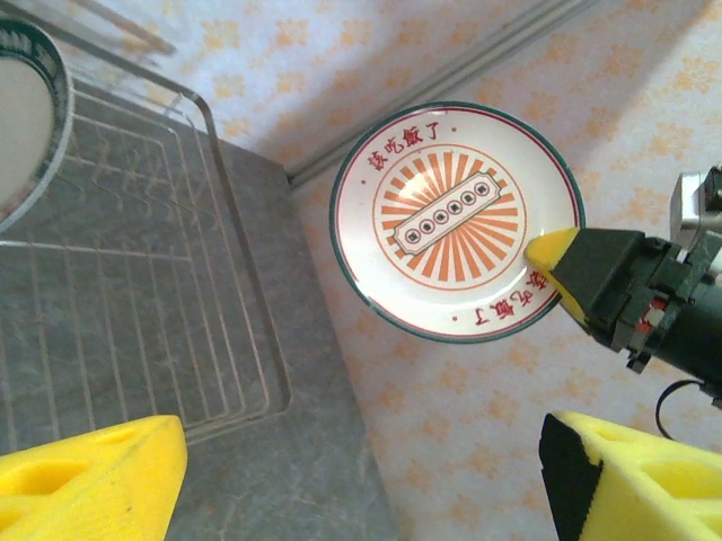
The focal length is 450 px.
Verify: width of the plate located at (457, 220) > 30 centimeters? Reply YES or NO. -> NO
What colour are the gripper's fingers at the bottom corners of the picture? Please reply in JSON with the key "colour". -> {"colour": "yellow"}
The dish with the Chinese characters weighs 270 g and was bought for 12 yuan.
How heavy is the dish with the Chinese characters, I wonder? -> 270 g
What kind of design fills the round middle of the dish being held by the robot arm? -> It has a sunburst of rays spreading out behind a slanted banner.
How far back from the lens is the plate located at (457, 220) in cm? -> 32.4 centimeters
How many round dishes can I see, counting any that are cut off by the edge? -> There are two round dishes in view.
